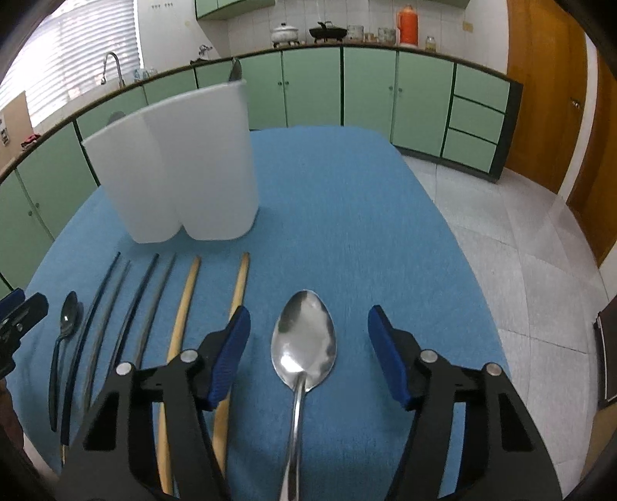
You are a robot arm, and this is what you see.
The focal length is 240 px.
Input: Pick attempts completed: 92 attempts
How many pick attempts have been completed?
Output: 92 attempts
Input: I want to know how far the silver spoon at <303, 342> is from the camera. In centimetres, please.
Output: 12.2 cm
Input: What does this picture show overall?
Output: A black gripper reaches over a blue tabletop with a spoon, several thin sticks and white containers on it, in a kitchen with green cabinets.
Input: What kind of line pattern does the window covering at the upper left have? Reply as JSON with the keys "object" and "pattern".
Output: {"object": "window covering", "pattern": "parallel slats"}
Input: From the camera's viewpoint, is the spot at pixel <407, 400> closer in than the spot at pixel <297, 392>? True or false?
Output: true
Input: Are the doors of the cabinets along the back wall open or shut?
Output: The cabinet doors are shut.
